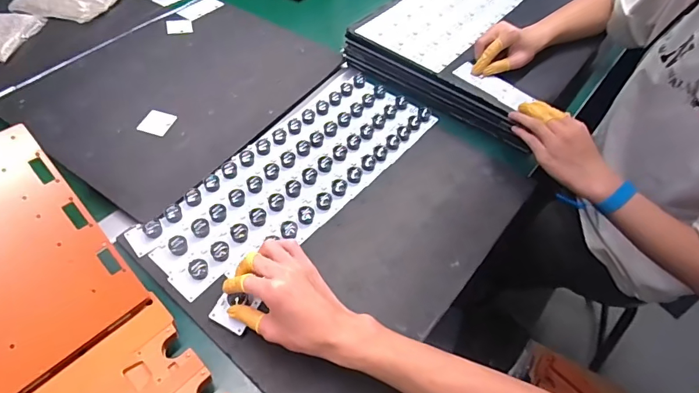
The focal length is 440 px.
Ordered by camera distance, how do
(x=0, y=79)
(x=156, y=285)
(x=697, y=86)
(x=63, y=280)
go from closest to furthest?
(x=63, y=280) < (x=156, y=285) < (x=697, y=86) < (x=0, y=79)

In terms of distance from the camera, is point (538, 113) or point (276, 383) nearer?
point (276, 383)

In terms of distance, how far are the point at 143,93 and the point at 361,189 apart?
1.280 ft

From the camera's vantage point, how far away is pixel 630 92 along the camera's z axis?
29.01 inches

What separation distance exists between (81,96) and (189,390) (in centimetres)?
50.2

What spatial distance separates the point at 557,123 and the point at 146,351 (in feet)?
1.974

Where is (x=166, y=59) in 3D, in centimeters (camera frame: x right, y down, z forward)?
(-32.4, -24.3, 73.8)

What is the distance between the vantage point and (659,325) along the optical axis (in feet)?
4.920

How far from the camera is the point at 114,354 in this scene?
0.428 m

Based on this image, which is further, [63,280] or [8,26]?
[8,26]

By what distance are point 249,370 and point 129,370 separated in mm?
119

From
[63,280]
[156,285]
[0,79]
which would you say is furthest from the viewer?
[0,79]

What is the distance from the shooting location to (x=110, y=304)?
436 mm

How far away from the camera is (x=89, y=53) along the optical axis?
73.2 centimetres

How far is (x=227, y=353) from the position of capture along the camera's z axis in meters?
0.472

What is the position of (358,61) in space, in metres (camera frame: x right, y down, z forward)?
(0.015, -0.249, 0.793)

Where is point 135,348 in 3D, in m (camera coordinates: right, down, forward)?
(-0.219, 0.155, 0.434)

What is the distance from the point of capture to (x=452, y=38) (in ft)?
2.589

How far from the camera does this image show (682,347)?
57.48 inches

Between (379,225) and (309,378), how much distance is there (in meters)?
0.221

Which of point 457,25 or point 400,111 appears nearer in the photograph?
point 400,111

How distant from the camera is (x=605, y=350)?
107.0 centimetres

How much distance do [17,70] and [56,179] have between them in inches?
16.53
